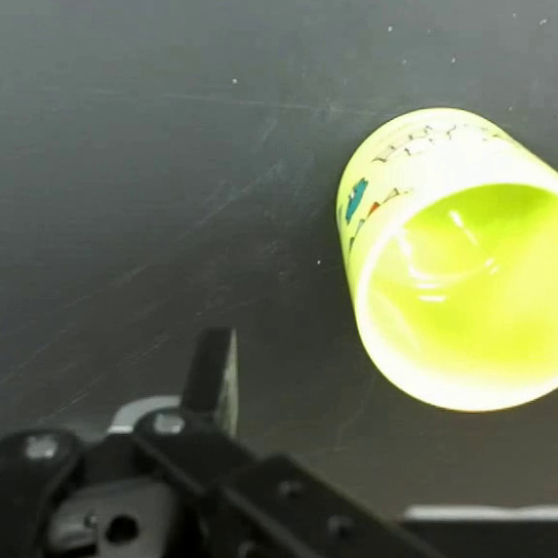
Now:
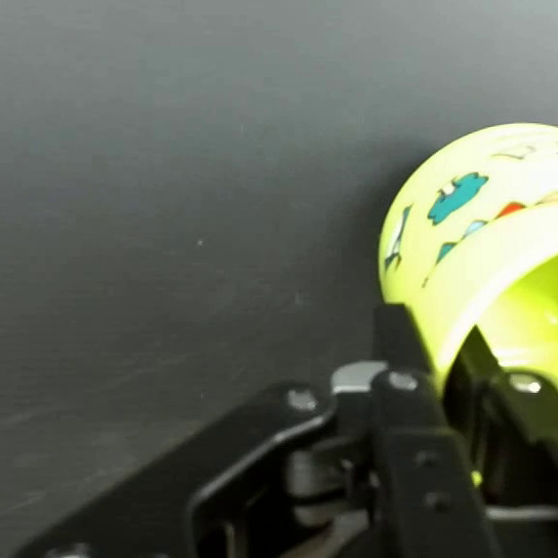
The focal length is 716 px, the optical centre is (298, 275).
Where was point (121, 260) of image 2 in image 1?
[170, 116]
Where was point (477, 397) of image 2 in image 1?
on the gripper
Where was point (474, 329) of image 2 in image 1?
moved
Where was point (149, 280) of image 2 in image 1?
[198, 127]
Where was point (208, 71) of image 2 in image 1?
out of view
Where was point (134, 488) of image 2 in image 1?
on the gripper
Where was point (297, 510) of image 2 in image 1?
on the gripper
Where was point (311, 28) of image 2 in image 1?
out of view
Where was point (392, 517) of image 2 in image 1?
on the gripper
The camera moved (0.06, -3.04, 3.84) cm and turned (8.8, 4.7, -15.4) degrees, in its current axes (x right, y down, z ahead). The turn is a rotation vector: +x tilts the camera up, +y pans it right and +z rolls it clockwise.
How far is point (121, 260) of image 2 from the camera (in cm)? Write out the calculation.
Same point in image 1: (170, 116)
Lens distortion: small
With the camera's turn undone = (170, 116) rotated by (-8.8, -4.7, 15.4) degrees = (145, 190)
Parallax in y = 190 − 260 = -70 px
Pixels from centre = 190 − 275 = -85 px
Depth = (focal length × move down − pixels from centre × move ahead) ÷ parallax = (716 × (-3.04) − (-85) × 3.84) ÷ (-70) = (-2176.64 − (-326.4)) ÷ (-70) = -1850.24 ÷ (-70) = 26.4 cm
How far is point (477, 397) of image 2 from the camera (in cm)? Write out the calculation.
Same point in image 1: it moves with the camera, so can't triangulate
Depth by eye ≈ 13.6 cm
